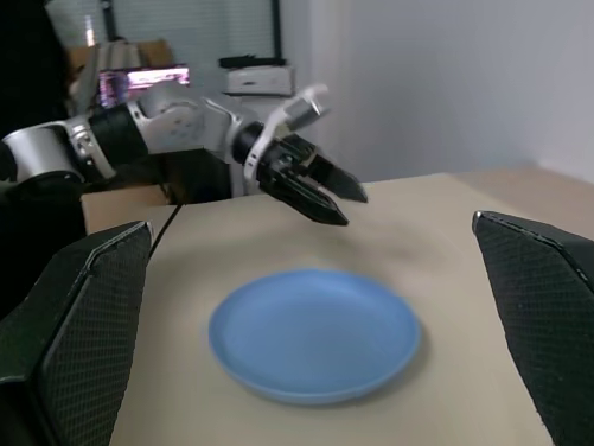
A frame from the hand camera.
Which object, pixel [297, 343] or pixel [65, 331], has more distance to the camera?
=> Pixel [297, 343].
From the camera's point of view, is pixel [356, 342] or pixel [349, 411] farther away?
=> Pixel [356, 342].
Find the real distance, not the image one, between pixel [297, 343] and pixel [93, 152]. In centimetres, please.
=> 25.7 centimeters.
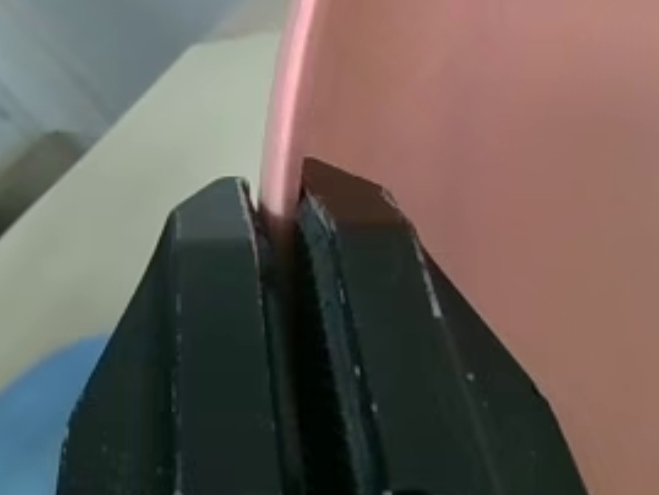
Which object, pixel [532, 172] or pixel [476, 336], has more distance to the camera?
=> Pixel [532, 172].
Find the real distance, not the image one, between pixel [167, 273] and pixel [471, 319]. In centimetres, please.
=> 2.3 centimeters.
